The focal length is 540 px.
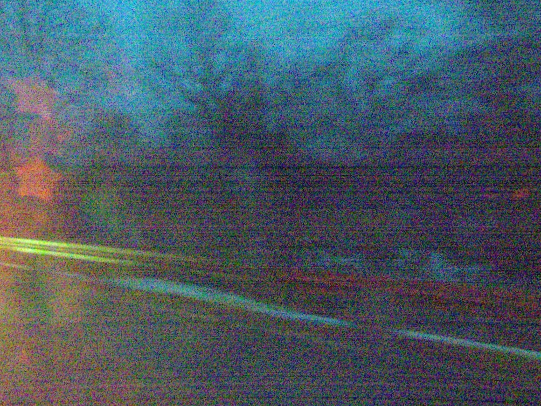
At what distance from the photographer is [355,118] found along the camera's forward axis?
40.1m

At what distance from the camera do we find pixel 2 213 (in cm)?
4853

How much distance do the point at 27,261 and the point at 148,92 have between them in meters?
35.8

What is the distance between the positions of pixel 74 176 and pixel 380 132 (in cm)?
2786

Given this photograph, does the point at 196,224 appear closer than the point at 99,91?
Yes

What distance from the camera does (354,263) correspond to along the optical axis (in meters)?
24.0

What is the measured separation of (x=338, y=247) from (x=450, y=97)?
26.1 feet

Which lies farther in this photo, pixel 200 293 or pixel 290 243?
pixel 290 243

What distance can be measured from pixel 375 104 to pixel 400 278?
52.3ft

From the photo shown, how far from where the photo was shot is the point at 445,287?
21423 mm

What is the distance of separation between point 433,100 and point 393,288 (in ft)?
28.1

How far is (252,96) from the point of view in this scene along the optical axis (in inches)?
1197

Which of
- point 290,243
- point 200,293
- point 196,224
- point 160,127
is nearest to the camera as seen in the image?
point 200,293

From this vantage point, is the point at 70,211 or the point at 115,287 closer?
the point at 115,287

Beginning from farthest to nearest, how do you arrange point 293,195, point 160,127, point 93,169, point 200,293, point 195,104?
1. point 93,169
2. point 195,104
3. point 160,127
4. point 293,195
5. point 200,293

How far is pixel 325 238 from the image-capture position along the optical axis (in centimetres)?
2711

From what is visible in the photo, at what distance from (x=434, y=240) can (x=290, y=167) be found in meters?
12.7

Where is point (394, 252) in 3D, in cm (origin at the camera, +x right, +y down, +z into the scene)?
(586, 225, 2523)

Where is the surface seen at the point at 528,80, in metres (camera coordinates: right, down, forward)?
(10.73, -4.94, 22.02)

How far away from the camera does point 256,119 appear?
33.4 meters

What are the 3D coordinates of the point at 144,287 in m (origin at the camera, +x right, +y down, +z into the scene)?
(-5.85, 3.83, 25.26)

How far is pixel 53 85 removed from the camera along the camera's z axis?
43.5 metres

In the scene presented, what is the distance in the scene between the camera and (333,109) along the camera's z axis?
110 ft
